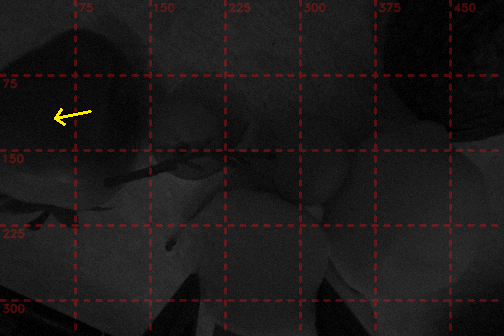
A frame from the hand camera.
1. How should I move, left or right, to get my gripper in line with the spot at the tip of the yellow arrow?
Left, no doubt.
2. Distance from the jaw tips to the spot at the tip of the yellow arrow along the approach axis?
Around 0.016 meters to go.
